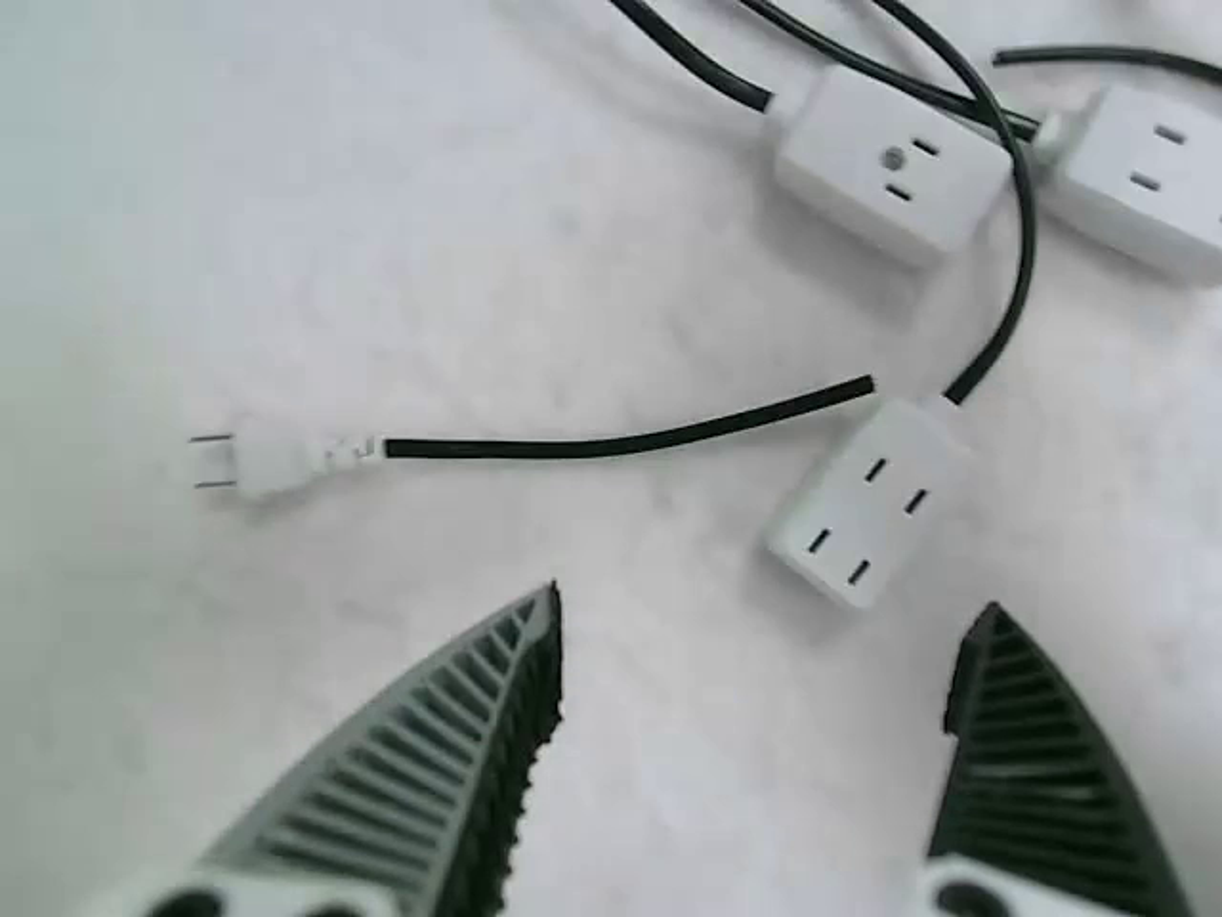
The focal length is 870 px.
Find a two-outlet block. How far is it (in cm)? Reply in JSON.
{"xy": [871, 505], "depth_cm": 20.5}
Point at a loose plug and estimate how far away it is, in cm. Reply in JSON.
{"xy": [258, 461], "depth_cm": 21.6}
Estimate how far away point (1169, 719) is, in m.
0.213
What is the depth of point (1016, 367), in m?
0.207
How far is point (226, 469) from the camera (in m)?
0.226
